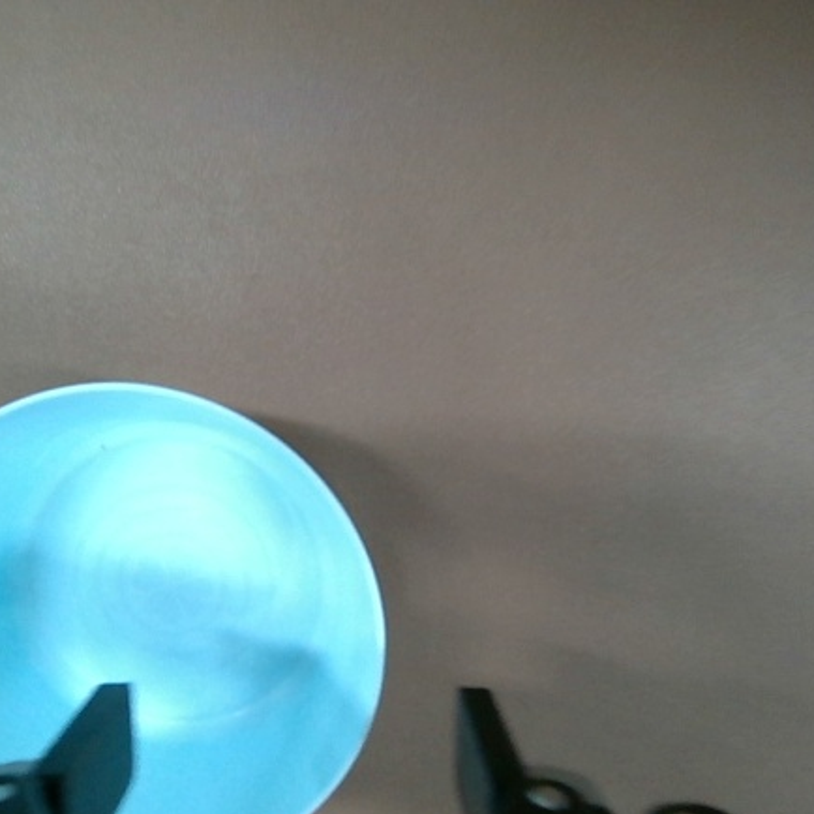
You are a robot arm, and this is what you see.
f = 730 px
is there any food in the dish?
no, the dish is empty.

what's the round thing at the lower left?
a light blue bowl or plate

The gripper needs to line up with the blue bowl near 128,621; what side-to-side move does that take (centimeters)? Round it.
left: 5

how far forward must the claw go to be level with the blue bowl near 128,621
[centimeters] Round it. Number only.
5

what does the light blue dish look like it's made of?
it looks like smooth plastic, though it could be glazed ceramic.

